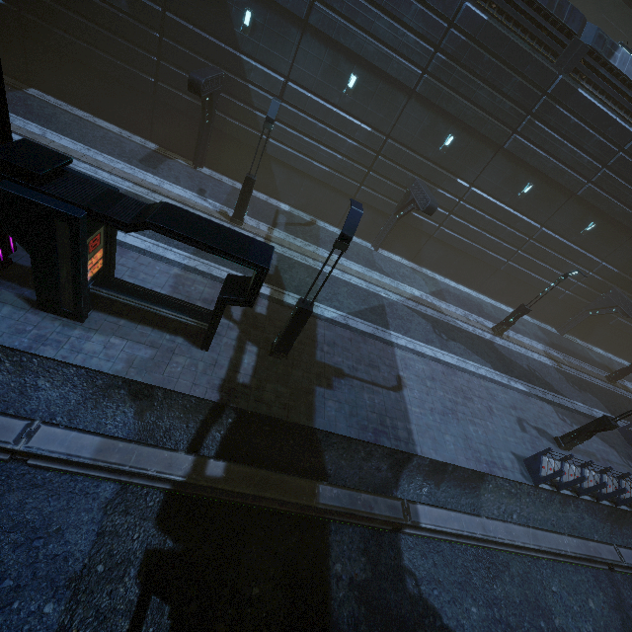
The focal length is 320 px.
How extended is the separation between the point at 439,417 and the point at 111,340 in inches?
465

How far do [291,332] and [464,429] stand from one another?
8.32m

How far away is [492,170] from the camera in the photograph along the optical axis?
18.6 meters

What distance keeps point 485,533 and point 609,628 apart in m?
5.70

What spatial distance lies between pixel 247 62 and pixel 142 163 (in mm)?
7146

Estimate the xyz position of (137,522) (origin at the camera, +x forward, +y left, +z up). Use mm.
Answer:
(7262, 4096, -4754)

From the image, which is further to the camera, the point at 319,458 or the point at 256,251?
the point at 319,458

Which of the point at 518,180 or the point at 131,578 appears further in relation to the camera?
the point at 518,180

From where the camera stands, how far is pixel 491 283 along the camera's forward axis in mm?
23922

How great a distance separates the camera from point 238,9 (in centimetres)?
1431

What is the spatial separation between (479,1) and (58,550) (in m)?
23.9

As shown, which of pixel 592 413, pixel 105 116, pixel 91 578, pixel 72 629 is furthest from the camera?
pixel 592 413

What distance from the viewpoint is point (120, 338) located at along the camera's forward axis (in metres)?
8.99

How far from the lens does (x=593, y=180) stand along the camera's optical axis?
1862cm

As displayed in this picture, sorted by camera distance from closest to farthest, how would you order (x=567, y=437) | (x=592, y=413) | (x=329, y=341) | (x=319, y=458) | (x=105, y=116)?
1. (x=319, y=458)
2. (x=329, y=341)
3. (x=567, y=437)
4. (x=105, y=116)
5. (x=592, y=413)

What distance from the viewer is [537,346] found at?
22.3 metres

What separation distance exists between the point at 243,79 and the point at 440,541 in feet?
70.6

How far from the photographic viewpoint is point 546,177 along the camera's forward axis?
61.6ft

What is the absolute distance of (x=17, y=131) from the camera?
1329cm

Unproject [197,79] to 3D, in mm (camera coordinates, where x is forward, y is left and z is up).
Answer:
(12961, 4881, 9700)

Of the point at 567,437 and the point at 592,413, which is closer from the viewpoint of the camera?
the point at 567,437

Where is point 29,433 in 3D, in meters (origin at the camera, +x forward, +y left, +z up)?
(6.93, 6.29, -2.57)

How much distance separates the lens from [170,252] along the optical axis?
40.5 feet
